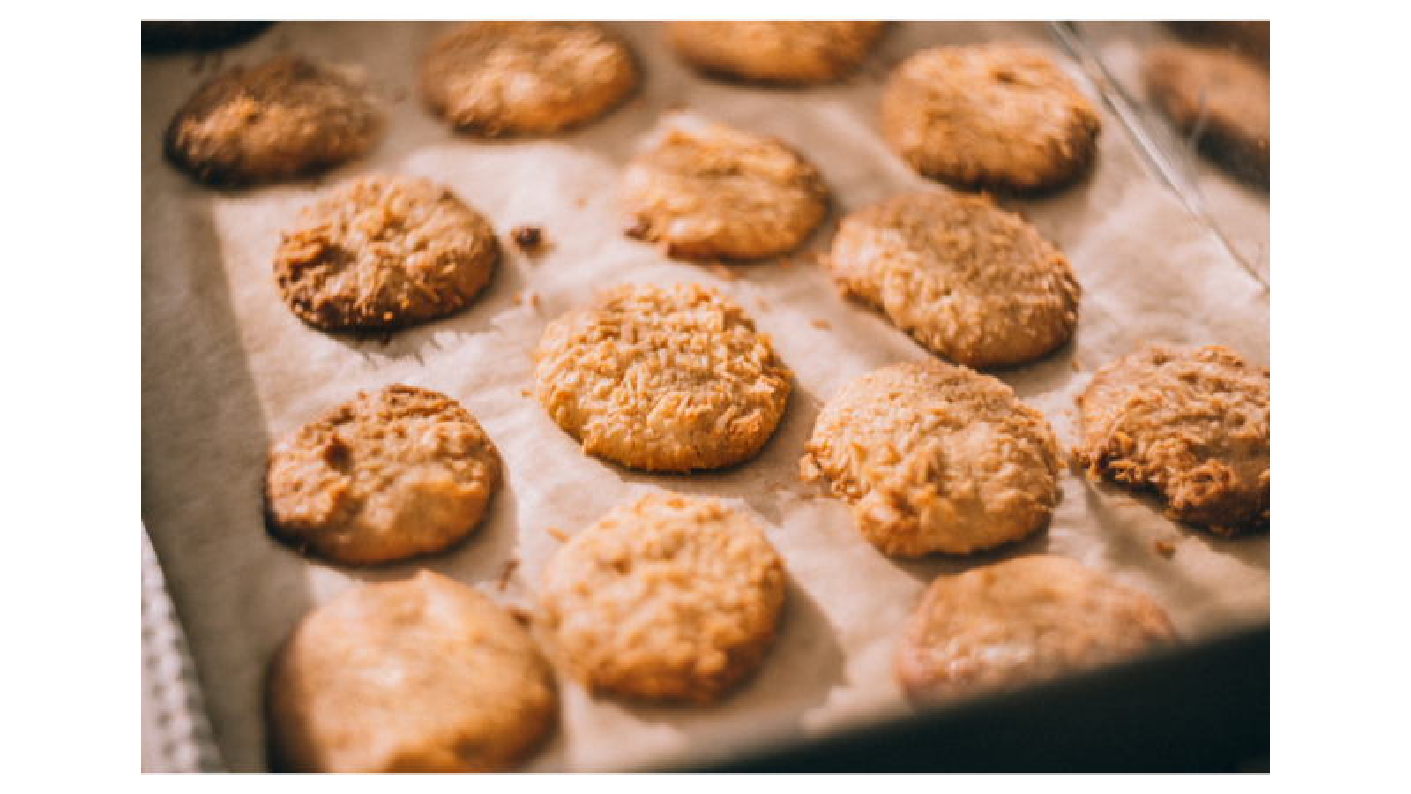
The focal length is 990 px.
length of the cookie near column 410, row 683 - 6.3 centimeters
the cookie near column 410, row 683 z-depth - 22.0 centimeters
